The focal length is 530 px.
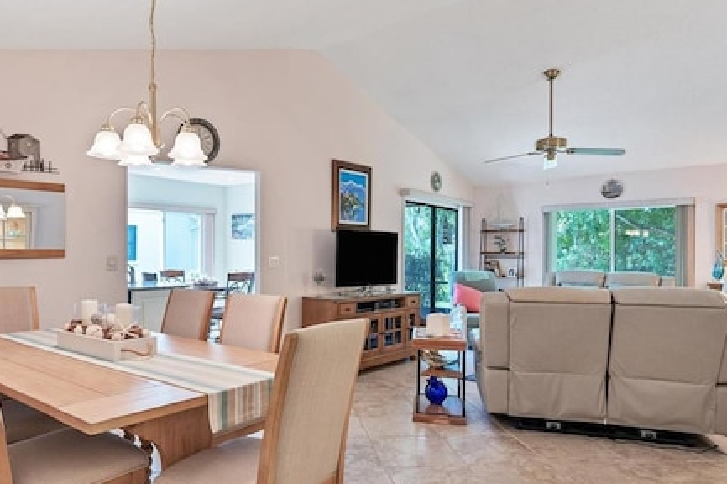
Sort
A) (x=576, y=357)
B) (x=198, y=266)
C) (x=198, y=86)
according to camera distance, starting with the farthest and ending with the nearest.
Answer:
1. (x=198, y=266)
2. (x=198, y=86)
3. (x=576, y=357)

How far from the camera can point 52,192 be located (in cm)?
358

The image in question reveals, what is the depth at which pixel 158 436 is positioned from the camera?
5.67 ft

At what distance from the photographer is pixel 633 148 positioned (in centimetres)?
685

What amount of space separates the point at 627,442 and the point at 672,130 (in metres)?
4.23

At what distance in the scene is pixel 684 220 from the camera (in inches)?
289

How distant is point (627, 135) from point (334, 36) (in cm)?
387

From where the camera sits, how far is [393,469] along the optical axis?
2.88 meters

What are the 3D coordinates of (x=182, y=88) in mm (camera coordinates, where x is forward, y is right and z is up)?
(4262, -1501, 1263)

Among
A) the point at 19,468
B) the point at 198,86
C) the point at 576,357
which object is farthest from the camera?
the point at 198,86

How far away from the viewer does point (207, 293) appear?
9.80ft

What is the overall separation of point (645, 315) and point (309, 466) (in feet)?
8.30

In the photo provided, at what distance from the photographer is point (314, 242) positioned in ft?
17.4

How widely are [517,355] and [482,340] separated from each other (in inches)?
9.2

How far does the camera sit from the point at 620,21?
443 cm

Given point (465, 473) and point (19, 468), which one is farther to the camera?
point (465, 473)

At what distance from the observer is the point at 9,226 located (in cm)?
339

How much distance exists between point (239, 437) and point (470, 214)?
6.94m

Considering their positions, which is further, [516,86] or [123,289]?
[516,86]

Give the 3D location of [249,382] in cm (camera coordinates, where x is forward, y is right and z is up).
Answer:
(181, -40, -49)

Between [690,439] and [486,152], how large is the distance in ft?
14.7

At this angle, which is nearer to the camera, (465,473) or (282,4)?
(465,473)

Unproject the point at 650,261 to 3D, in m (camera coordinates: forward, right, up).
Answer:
(7.67, 3.93, -0.28)
